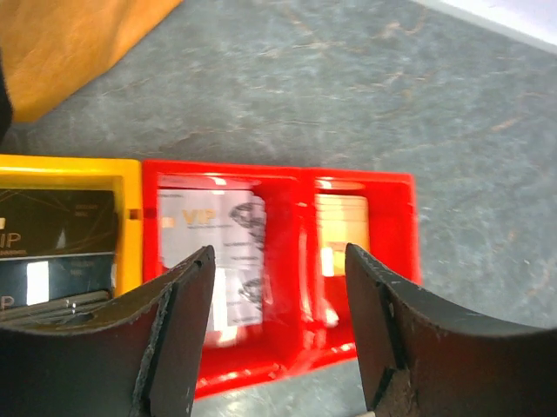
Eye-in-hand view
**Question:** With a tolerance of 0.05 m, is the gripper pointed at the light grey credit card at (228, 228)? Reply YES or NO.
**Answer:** NO

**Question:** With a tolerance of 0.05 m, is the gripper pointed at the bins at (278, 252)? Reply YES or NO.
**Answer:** NO

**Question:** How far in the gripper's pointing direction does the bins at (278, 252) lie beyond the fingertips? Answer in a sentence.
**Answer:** The along-axis distance from the fingertips to the bins at (278, 252) works out to 78 mm.

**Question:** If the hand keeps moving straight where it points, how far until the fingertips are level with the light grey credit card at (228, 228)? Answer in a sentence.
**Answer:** The fingertips would draw even with the light grey credit card at (228, 228) after a forward move of 100 mm.

